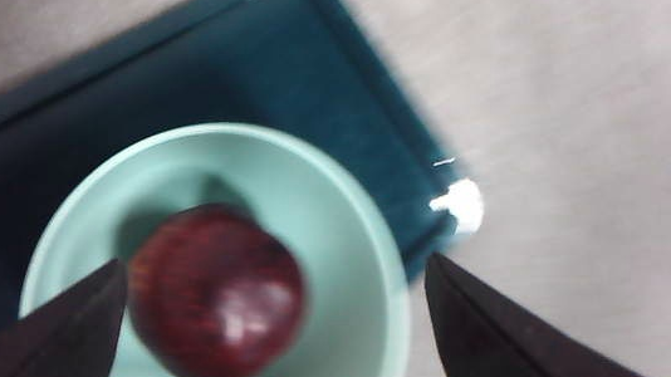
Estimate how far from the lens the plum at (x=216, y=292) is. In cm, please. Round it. 18 cm.
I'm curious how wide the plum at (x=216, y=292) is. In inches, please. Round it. Just about 2 in.
